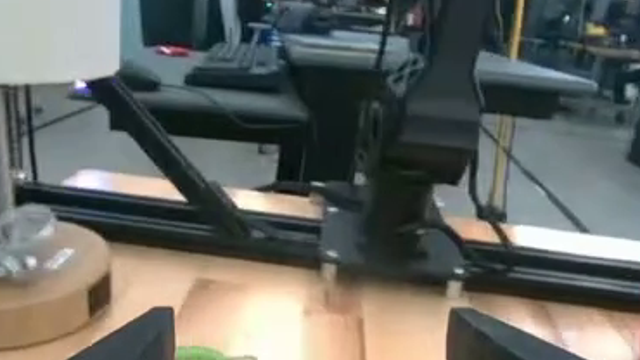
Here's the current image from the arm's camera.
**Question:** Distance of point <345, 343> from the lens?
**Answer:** 15.6 inches.

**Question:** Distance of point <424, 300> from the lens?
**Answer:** 18.7 inches.

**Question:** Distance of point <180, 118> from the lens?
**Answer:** 31.9 inches.

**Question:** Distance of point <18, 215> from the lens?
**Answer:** 13.9 inches.

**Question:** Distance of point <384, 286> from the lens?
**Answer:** 19.1 inches.

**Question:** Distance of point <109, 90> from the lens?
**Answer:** 18.0 inches.

